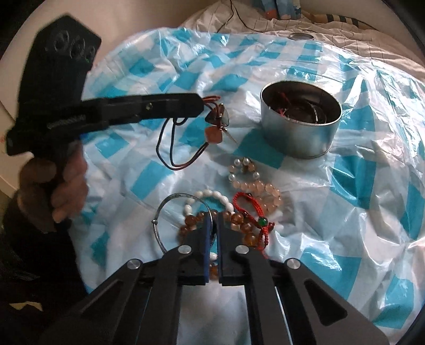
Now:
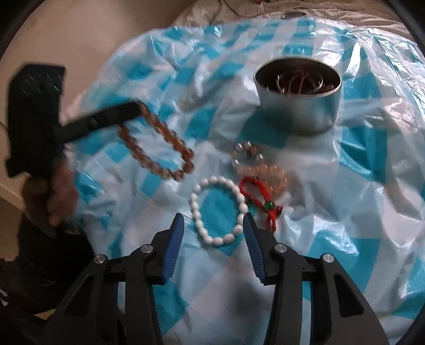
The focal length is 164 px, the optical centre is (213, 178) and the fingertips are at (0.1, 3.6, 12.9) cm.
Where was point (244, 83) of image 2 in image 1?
[246, 98]
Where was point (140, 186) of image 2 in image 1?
[131, 186]
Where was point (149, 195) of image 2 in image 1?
[140, 198]
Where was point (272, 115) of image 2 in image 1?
[272, 135]
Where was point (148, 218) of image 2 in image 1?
[137, 221]
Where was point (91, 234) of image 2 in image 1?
[72, 230]
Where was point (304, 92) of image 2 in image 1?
[303, 116]
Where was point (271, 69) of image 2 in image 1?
[276, 89]
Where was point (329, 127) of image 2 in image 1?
[323, 153]
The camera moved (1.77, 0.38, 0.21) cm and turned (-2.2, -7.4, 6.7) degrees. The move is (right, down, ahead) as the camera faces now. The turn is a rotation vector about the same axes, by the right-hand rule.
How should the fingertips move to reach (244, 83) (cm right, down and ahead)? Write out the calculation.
Same point in image 1: (246, 98)
Lens distortion: too large to triangulate
Depth ≈ 21.0 cm
Right of the camera ≈ 4.6 cm
Down from the camera ≈ -14.0 cm
Offset = (right, down, depth) − fingertips = (4.6, -14.0, 21.0) − (0.1, 3.6, 12.9) = (4.5, -17.6, 8.1) cm
Between the fingers? no
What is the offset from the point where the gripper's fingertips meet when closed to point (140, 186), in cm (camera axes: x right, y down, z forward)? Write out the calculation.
Same point in image 1: (131, 186)
Lens distortion: too large to triangulate
Depth ≈ 20.1 cm
Right of the camera ≈ -9.5 cm
Down from the camera ≈ 1.1 cm
Offset = (right, down, depth) − fingertips = (-9.5, 1.1, 20.1) − (0.1, 3.6, 12.9) = (-9.6, -2.5, 7.2) cm
Between the fingers? no
